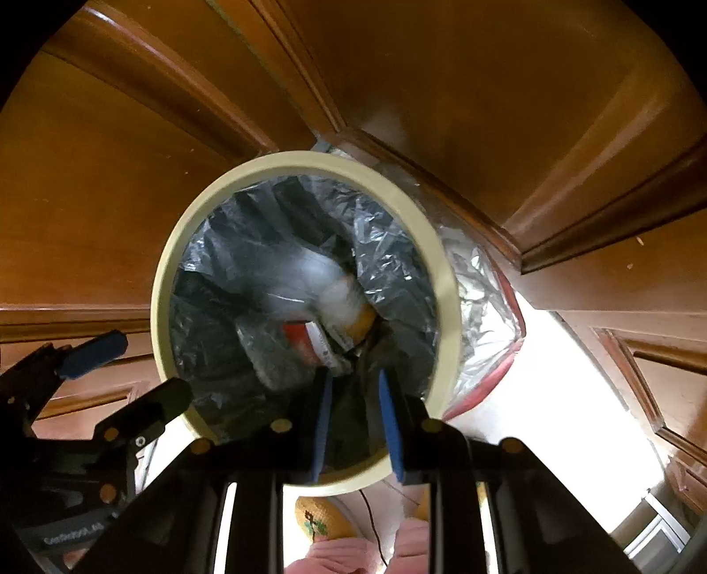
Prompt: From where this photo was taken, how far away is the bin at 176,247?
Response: 0.167 metres

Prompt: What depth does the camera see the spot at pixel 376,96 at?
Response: 0.147 metres

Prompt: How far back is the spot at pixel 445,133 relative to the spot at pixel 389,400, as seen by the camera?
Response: 0.033 metres

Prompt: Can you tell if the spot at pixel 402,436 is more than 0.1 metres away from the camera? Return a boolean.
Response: false

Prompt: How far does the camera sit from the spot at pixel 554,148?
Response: 0.077 metres

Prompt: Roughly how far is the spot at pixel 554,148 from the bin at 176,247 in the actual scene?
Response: 0.236 metres

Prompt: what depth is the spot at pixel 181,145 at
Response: 0.181 metres

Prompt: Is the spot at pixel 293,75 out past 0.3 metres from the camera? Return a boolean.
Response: false

